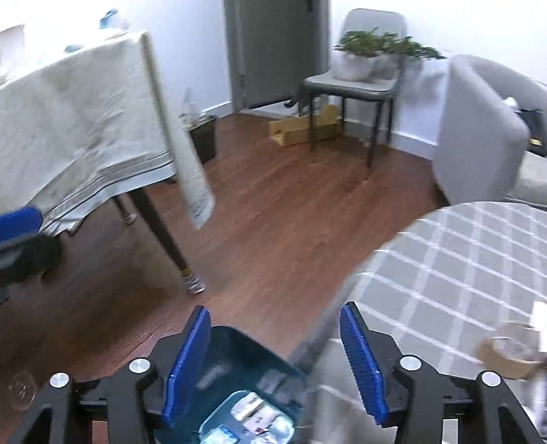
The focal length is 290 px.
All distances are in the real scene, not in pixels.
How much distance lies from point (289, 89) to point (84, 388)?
9.045 ft

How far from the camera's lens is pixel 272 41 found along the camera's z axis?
2.133 m

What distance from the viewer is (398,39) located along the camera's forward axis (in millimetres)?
1134

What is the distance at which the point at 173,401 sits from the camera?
0.065 metres

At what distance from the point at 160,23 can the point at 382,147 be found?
5.345ft

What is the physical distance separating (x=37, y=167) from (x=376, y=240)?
3.310 ft

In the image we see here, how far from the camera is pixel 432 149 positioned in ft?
4.735

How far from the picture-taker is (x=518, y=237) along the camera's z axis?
0.234 meters

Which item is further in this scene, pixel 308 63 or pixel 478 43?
pixel 308 63

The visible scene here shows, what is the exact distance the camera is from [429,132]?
142.3 centimetres

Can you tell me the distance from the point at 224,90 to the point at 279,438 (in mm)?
2294

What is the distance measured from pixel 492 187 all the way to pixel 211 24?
2.063m

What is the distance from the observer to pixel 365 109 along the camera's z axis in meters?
1.599

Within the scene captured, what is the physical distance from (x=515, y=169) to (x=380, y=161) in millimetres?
880

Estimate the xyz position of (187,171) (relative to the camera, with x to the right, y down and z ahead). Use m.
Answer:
(-0.174, -0.103, 0.559)

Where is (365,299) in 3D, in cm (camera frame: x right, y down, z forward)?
(6.7, 5.7, 19.8)

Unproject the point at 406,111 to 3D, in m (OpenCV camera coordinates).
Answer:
(0.763, -0.647, 1.456)

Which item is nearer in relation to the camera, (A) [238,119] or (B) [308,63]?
(A) [238,119]

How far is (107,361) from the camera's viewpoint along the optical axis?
2.150 feet

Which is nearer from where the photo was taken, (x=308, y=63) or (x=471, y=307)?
(x=471, y=307)

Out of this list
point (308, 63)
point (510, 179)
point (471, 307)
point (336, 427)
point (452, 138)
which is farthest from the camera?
point (308, 63)

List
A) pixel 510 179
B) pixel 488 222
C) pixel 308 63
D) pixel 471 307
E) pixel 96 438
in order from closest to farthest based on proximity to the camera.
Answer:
pixel 471 307
pixel 488 222
pixel 96 438
pixel 510 179
pixel 308 63

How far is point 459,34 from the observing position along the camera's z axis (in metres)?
0.993
